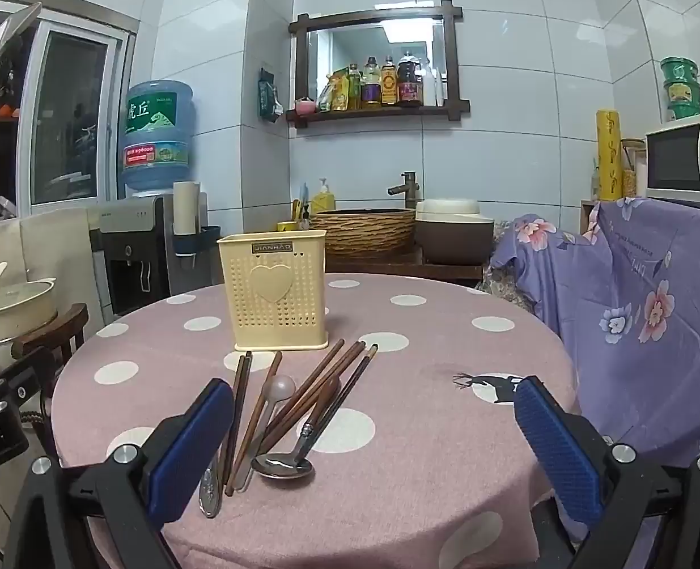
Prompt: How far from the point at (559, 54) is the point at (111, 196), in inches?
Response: 76.6 inches

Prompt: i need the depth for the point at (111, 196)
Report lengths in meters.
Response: 1.104 meters

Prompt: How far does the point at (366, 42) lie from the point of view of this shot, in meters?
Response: 1.268 meters

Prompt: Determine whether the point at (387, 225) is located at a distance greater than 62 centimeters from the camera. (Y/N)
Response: Y

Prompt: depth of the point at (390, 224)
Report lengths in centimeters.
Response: 106.1 centimeters

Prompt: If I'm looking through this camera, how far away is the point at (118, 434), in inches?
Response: 10.5 inches

